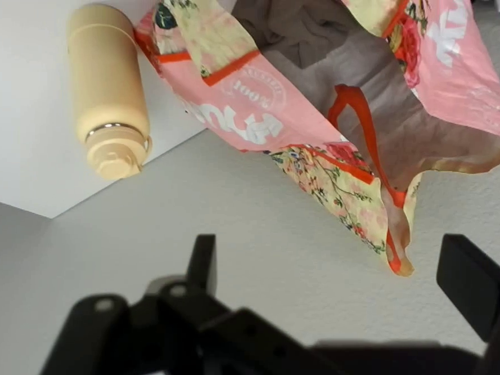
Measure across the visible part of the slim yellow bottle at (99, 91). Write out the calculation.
Actual size: about 8.8 cm
Opposite edges: (72, 96), (142, 85)
Apparent size = sqrt((142 - 72)^2 + (96 - 85)^2) = 71 px
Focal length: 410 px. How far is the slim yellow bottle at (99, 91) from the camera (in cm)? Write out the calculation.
Distance from the camera = focal length * actual size / apparent size = 410 * 8.8 / 71 = 50.8 cm
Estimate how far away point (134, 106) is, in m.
0.515
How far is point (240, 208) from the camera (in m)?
0.749
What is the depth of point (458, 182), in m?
0.591
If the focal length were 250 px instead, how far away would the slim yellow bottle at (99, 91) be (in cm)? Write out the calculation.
Distance from the camera = focal length * actual size / apparent size = 250 * 8.8 / 71 = 31.0 cm
